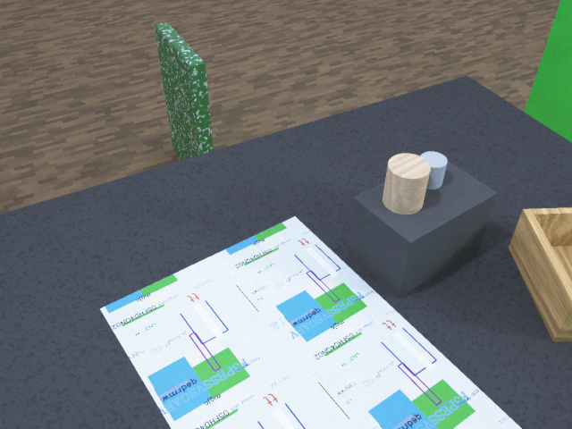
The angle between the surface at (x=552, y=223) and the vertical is 0 deg.
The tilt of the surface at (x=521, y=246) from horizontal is 90 deg.
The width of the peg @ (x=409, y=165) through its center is 4 centimeters.
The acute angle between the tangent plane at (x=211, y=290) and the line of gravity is 90 deg.
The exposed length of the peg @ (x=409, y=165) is 4 centimeters.
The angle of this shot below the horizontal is 42 deg.
